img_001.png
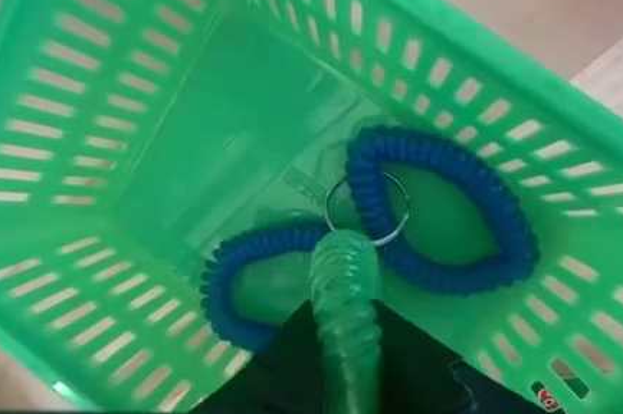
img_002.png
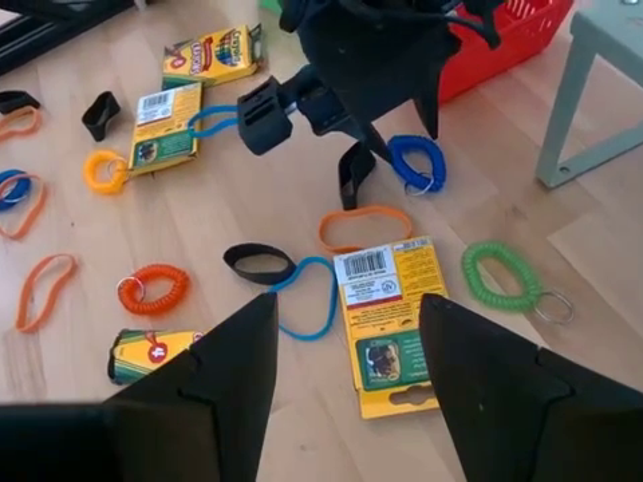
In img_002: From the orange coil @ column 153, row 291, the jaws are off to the right as seen in the photo.
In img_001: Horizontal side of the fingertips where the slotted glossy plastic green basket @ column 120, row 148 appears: left
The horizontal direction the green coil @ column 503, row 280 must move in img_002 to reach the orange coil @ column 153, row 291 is left.
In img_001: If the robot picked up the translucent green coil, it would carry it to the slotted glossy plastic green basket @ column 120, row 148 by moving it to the left in the frame.
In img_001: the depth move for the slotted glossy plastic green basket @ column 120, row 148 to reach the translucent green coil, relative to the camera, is closer
